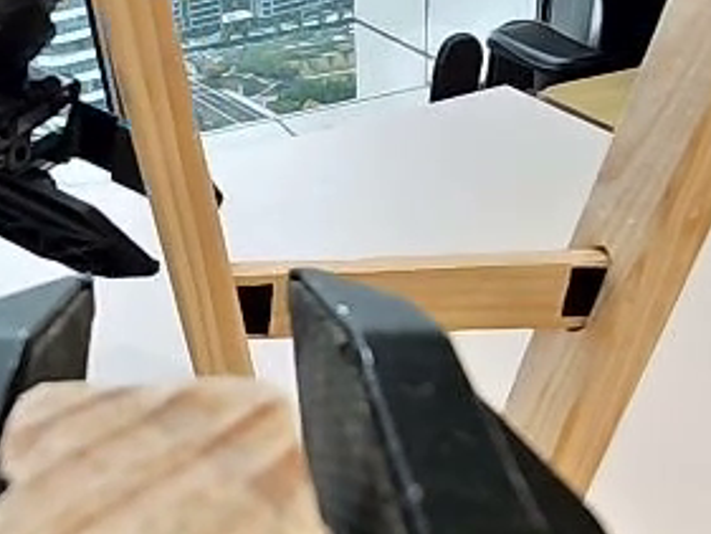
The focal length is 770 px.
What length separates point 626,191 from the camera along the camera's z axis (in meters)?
0.223

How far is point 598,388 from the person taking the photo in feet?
0.777

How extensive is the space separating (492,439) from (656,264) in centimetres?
15.7

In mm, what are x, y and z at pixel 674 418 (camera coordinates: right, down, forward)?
(143, 70, 399)

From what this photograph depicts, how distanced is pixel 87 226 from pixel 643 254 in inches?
6.64

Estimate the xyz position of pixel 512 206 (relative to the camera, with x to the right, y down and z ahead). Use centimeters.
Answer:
(10.7, -4.3, 57.8)

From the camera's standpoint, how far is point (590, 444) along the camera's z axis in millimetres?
248

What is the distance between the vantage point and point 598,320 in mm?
232

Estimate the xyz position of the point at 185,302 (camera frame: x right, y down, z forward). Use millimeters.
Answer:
(-41, 9, 186)

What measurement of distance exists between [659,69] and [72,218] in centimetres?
18.1

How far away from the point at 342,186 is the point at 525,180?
133 millimetres

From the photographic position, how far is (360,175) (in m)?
0.630

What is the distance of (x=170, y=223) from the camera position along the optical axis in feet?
0.582

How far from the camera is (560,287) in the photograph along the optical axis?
0.747 feet

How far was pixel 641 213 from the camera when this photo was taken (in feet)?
0.708

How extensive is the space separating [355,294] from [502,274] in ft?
0.445

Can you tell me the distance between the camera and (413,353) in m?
0.079
